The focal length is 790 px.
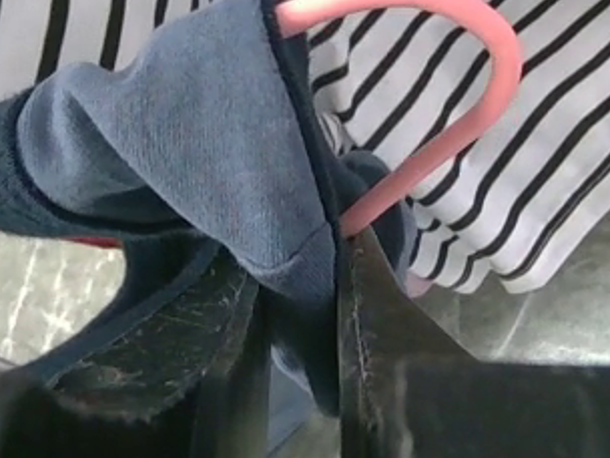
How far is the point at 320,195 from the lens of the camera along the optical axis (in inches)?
4.71

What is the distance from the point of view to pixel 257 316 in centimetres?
9.6

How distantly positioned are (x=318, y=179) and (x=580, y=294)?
324mm

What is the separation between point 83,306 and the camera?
0.685m

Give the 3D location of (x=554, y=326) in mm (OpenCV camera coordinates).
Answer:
(132, 51, 419)

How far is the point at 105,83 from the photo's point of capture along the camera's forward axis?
4.68 inches

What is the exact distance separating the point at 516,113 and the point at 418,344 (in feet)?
0.917

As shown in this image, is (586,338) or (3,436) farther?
(586,338)

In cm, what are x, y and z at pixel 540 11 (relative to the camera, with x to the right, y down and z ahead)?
(10.7, -9.9, 34.6)

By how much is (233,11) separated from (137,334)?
0.051m

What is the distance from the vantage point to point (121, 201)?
0.134 m

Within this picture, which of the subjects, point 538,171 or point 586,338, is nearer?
point 538,171

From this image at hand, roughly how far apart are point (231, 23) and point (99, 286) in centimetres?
58.3

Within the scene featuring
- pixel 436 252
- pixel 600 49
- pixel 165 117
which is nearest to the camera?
pixel 165 117

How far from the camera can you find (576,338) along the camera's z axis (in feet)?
1.348

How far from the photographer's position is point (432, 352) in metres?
0.084

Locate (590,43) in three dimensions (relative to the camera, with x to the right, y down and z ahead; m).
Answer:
(0.128, -0.083, 0.340)

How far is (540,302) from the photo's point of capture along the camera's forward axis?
424mm

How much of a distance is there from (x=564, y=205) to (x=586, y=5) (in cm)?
9.2

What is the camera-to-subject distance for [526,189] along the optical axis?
350 mm

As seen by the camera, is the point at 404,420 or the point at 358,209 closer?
the point at 404,420

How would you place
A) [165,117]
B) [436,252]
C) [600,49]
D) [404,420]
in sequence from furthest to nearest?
[436,252], [600,49], [165,117], [404,420]

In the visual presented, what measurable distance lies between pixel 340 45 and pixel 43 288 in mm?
487
